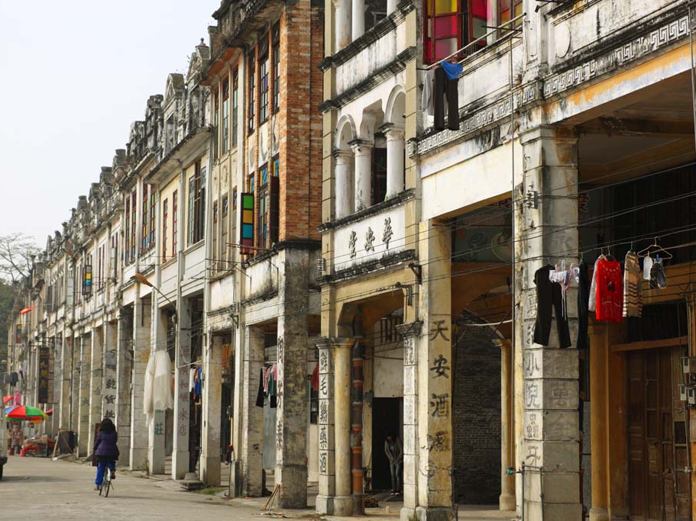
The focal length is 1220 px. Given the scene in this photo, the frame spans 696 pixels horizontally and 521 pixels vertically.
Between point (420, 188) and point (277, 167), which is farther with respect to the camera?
point (277, 167)

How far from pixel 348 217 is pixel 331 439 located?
14.8ft

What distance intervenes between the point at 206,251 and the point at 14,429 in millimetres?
41446

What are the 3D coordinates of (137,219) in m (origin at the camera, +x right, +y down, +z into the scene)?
(-7.89, -1.55, 45.74)

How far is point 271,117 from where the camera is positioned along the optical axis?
28809 millimetres

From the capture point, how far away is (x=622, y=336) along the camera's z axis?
21437mm

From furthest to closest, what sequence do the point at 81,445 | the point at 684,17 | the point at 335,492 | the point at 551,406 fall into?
the point at 81,445
the point at 335,492
the point at 551,406
the point at 684,17

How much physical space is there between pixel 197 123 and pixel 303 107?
35.5 ft

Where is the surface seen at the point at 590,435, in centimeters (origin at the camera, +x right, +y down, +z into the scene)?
(434, 314, 2172)

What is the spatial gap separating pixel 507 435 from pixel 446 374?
203 inches

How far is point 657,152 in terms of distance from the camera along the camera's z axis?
64.2 ft

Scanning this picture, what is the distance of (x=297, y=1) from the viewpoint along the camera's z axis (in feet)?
89.4

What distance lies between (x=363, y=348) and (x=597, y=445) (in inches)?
212

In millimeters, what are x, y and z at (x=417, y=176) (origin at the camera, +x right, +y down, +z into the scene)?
(1213, -1466, 21211)

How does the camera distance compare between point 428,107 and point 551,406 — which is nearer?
point 551,406

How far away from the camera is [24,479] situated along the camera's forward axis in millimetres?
35688

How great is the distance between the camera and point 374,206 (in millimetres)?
23122

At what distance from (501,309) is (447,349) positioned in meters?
5.09

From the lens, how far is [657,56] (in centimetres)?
1395

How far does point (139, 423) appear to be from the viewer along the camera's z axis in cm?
4389

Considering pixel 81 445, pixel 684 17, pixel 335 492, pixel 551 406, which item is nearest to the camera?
pixel 684 17

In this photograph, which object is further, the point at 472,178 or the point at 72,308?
the point at 72,308

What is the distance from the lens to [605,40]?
14956 millimetres
